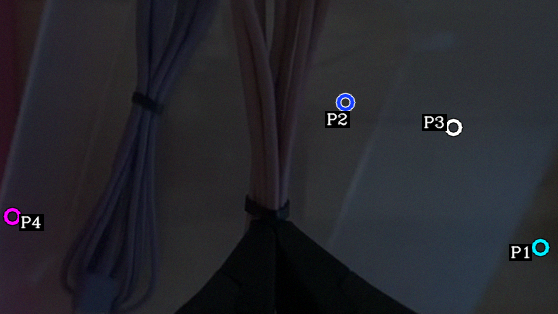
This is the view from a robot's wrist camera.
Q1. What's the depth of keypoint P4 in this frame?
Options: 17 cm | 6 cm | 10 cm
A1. 17 cm

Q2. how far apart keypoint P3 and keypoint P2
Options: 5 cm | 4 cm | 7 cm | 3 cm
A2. 5 cm

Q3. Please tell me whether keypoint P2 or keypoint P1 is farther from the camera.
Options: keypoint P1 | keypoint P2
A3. keypoint P1

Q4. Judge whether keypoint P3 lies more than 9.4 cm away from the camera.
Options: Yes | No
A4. Yes

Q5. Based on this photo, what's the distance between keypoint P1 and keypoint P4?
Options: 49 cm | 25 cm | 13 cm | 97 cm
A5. 25 cm

